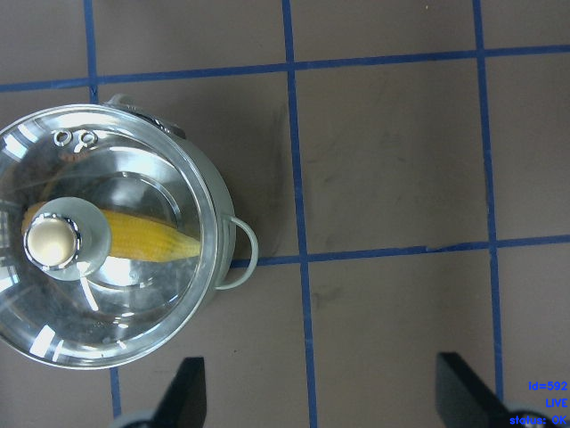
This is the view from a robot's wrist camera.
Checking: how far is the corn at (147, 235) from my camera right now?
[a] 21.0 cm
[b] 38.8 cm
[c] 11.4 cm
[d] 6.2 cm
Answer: [b] 38.8 cm
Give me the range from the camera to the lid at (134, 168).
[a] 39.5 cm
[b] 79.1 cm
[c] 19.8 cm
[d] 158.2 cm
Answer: [a] 39.5 cm
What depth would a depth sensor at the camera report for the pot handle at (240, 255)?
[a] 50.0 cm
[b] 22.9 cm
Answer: [a] 50.0 cm
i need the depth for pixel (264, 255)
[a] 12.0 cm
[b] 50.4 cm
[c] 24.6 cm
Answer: [b] 50.4 cm
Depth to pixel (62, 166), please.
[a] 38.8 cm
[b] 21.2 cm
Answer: [a] 38.8 cm
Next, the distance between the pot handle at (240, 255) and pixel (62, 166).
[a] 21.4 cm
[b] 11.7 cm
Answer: [a] 21.4 cm
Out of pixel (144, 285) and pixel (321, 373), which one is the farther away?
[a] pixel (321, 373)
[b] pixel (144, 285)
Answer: [a] pixel (321, 373)
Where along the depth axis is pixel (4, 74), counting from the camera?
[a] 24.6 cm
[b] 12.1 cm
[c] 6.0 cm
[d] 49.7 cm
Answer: [d] 49.7 cm
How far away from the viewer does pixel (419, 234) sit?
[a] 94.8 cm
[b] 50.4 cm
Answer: [b] 50.4 cm
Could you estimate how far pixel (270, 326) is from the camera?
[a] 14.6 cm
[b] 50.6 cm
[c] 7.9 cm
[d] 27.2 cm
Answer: [b] 50.6 cm
